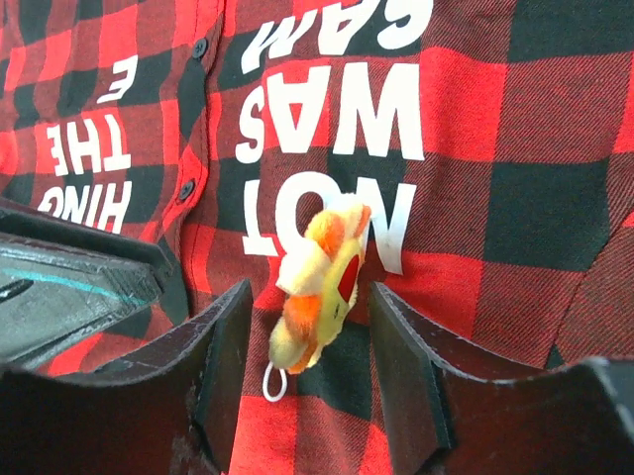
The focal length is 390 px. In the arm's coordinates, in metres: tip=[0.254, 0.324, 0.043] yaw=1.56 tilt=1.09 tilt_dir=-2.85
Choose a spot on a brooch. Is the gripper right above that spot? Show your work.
Brooch: at (322, 283)
Going straight down, the gripper lands at: (335, 292)
Gap right in the image ≈ 0.015 m, after correcting for the viewing angle (in raw pixels, the point is left of the landing spot)
Gap up in the image ≈ 0.003 m
Image right, in the arm's axes = (cos(yaw), sin(yaw)) = (cos(1.56), sin(1.56)) = (0.011, 1.000)
Image up, in the arm's axes = (-sin(yaw), cos(yaw)) = (-1.000, 0.011)
Move = gap right × image right + gap up × image up = 0.015 × (0.011, 1.000) + 0.003 × (-1.000, 0.011) = (-0.003, 0.015) m
Goal = tip + move = (0.254, 0.324) + (-0.003, 0.015) = (0.251, 0.339) m
Distance to move = √((-0.003)² + 0.015²) = 0.015 m
Lined up (within 0.02 m)? 0.015 < 0.02, so yes
